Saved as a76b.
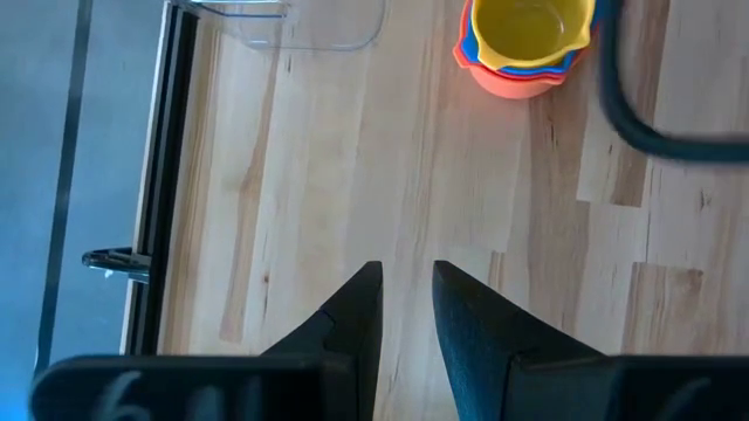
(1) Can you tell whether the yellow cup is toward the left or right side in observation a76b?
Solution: Right
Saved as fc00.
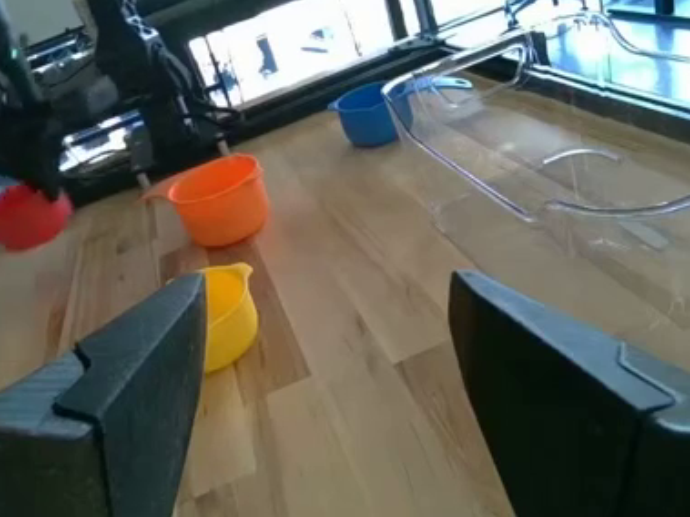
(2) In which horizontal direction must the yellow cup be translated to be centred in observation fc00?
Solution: Right
